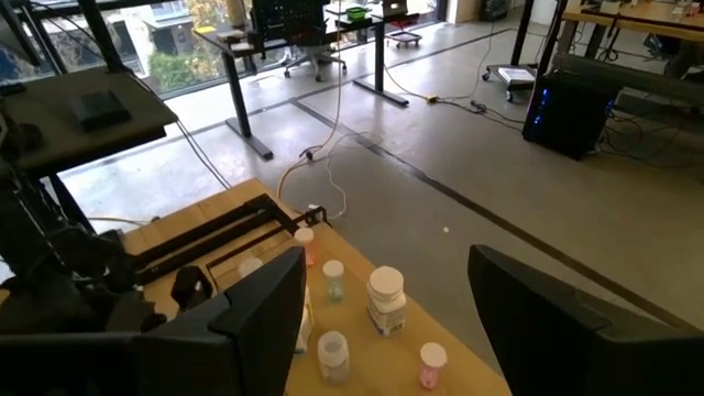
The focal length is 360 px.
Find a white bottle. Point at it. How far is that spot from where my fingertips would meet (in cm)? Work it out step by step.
Where the fingertips would meet: at (394, 259), depth ≈ 10.9 cm
White bottle: at (385, 307), depth ≈ 41.4 cm
Ahead = object depth - fingertip depth = 41.4 - 10.9 = 30.5 cm
Right of the fingertips ≈ 1.9 cm
Down from the fingertips ≈ 10.8 cm
Straight-line distance = √(ahead² + right² + down²) = √(30.5² + 1.9² + 10.8²) = 32.4 cm
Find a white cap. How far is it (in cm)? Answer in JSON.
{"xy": [433, 355], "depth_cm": 36.8}
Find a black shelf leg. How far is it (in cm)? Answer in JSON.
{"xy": [238, 122], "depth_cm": 287.8}
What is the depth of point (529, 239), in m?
1.961
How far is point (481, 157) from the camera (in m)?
2.610
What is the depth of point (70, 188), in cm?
242.9
